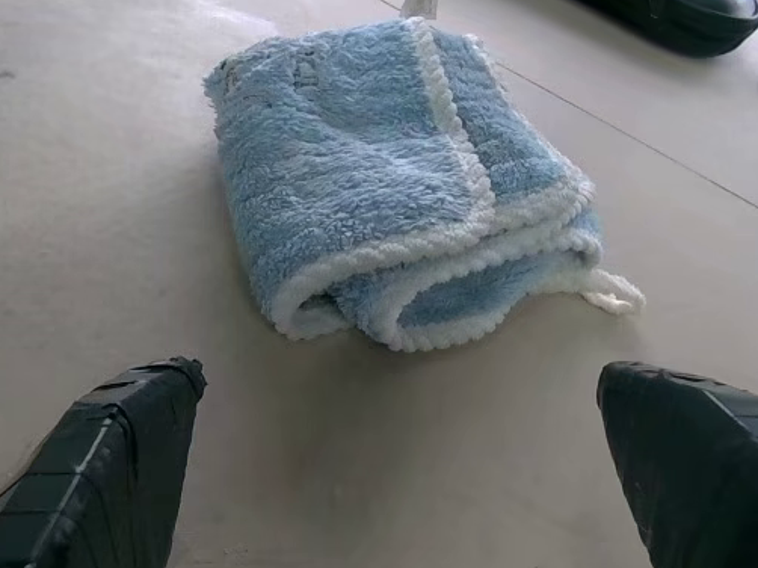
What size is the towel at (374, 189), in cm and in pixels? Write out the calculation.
Actual size ≈ 9.8 cm
Edges: (232, 217), (561, 154)
Apparent size = √((561 - 232)² + (217 - 154)²) = 335 px
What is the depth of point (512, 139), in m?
0.174
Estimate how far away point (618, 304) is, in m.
0.194
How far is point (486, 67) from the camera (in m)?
0.196
